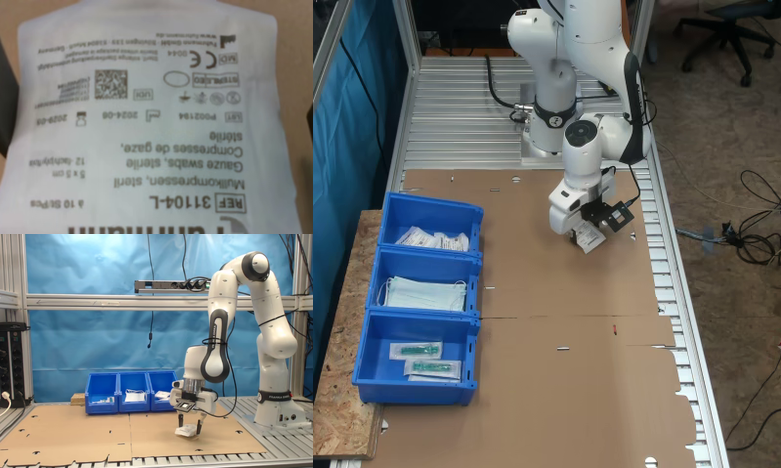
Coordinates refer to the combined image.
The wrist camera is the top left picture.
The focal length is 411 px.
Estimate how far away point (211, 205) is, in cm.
9.4
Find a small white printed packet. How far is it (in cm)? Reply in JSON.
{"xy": [152, 173], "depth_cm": 9.5}
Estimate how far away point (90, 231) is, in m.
0.093
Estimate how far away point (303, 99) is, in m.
0.140
